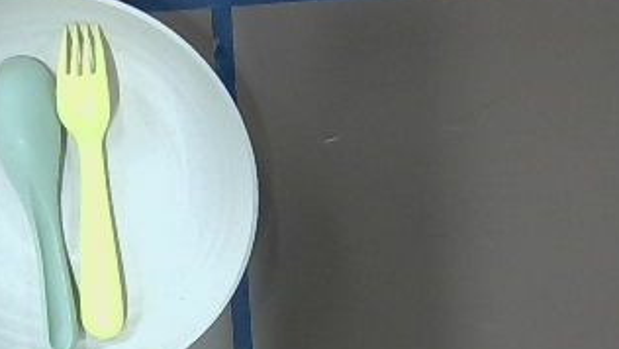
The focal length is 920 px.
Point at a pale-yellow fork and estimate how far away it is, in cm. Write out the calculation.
Position in the image: (93, 214)
Endpoints: (83, 23), (97, 337)
Size in the image = √((97 - 83)² + (337 - 23)²) = 314 px
Physical size ≈ 15.5 cm
Depth = focal length · physical size / size in the image = 920 · 15.5 / 314 = 45.4 cm
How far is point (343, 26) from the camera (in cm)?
44.2
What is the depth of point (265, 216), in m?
0.47
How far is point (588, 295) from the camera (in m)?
0.47
